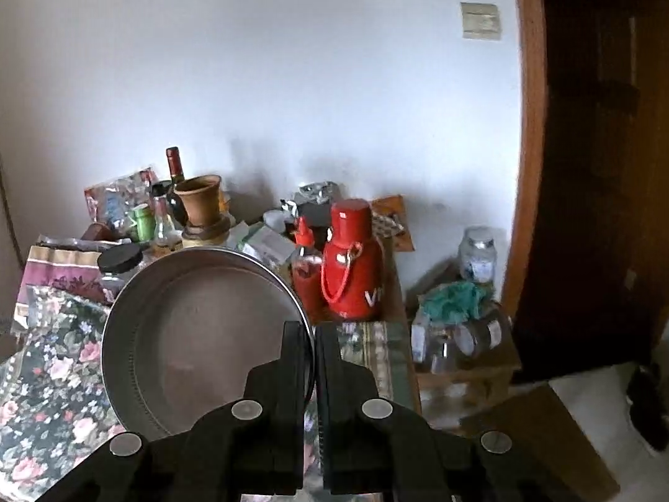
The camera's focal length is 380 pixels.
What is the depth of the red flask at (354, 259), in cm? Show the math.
True size ≈ 9.6 cm
Opposite edges: (323, 259), (383, 259)
Size in the image = 383 - 323 = 60 px
Depth = focal length × true size / size in the image = 380 × 9.6 / 60 = 60.8 cm
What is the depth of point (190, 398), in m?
0.13
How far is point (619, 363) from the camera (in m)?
1.15
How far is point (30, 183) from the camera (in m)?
0.98
